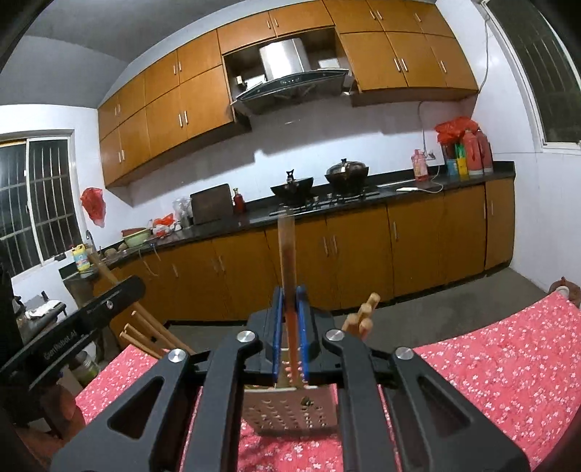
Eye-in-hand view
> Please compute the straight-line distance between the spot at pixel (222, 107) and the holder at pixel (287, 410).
1.72 meters
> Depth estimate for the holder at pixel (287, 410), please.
0.21 meters
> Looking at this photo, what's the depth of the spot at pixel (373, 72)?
1.19 meters
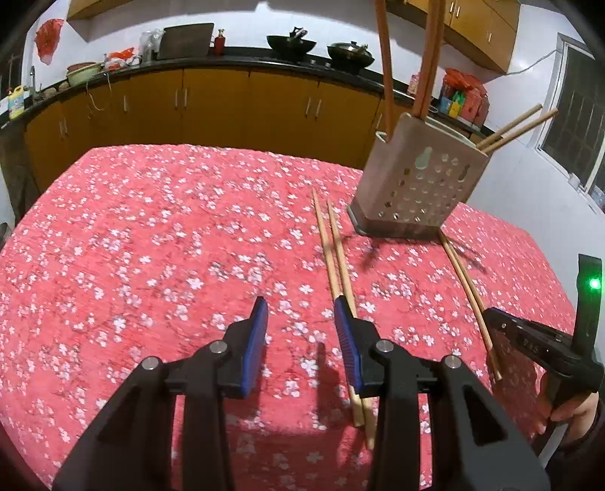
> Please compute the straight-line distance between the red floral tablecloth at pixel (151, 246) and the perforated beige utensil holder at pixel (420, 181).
0.27 meters
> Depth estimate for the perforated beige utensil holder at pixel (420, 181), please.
0.21 meters
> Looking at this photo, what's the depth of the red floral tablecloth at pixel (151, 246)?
0.18 meters
